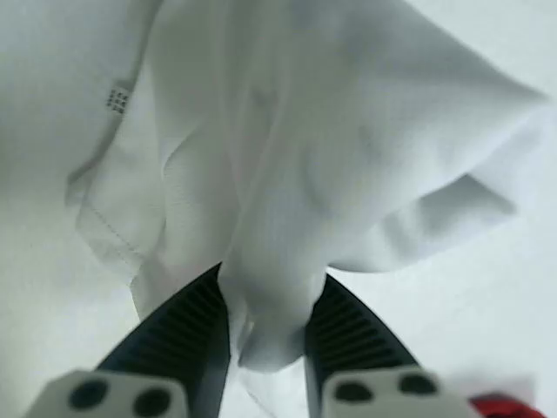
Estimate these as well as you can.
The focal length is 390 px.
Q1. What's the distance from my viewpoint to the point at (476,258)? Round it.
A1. 24 cm

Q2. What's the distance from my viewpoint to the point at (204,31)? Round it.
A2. 16 cm

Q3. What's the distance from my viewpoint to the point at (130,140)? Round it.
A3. 18 cm

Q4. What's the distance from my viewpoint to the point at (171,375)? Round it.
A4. 8 cm

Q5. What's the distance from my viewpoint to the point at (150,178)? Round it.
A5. 18 cm

